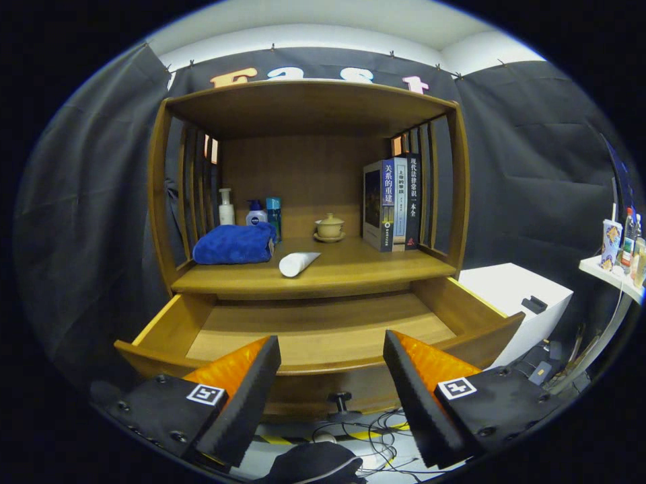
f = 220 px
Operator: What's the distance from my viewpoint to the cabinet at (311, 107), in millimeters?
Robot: 402
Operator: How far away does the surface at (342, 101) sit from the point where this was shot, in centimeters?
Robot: 36.4
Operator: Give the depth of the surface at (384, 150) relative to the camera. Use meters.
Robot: 0.662
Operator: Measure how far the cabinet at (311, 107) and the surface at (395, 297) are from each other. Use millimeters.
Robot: 547
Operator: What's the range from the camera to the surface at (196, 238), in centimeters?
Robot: 45.3
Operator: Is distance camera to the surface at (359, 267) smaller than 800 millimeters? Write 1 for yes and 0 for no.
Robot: 1
